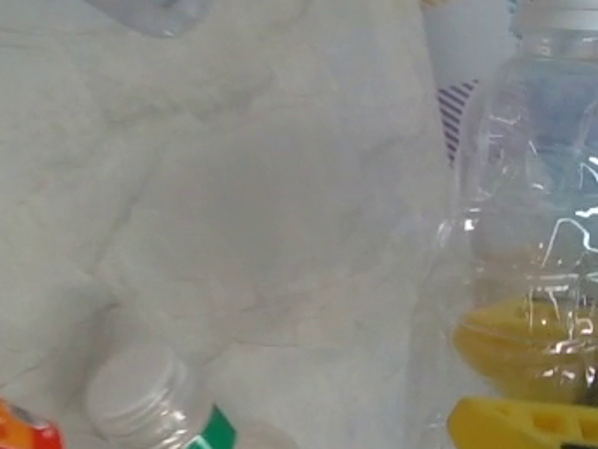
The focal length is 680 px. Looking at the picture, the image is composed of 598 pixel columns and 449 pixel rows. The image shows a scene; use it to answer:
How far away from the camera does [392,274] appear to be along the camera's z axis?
1.733ft

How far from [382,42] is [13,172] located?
15.92 inches

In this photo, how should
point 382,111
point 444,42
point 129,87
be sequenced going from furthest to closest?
point 444,42 → point 382,111 → point 129,87

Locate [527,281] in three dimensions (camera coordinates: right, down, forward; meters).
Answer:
(0.076, 0.019, 0.231)

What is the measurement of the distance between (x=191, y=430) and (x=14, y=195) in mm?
110

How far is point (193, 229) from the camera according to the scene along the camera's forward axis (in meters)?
0.336

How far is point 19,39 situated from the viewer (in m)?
0.264

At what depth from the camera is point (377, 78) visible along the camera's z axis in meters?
0.567

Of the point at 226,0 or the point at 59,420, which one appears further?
the point at 226,0

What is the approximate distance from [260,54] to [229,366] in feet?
0.629

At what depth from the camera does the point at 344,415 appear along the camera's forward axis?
1.418 feet

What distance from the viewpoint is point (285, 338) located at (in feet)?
1.277

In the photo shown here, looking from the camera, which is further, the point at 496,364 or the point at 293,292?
the point at 293,292

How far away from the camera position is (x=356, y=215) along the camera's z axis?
0.491 m

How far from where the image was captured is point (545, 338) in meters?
0.235

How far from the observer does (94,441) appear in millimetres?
259

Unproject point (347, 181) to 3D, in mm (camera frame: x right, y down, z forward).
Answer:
(34, -31, 489)

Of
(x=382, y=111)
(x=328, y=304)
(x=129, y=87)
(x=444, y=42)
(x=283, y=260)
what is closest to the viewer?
(x=129, y=87)

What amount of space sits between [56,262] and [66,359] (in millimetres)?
38

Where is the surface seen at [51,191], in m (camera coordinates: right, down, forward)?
(-0.098, -0.013, 0.265)

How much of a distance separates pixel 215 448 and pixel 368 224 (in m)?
0.279

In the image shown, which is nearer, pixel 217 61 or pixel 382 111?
pixel 217 61
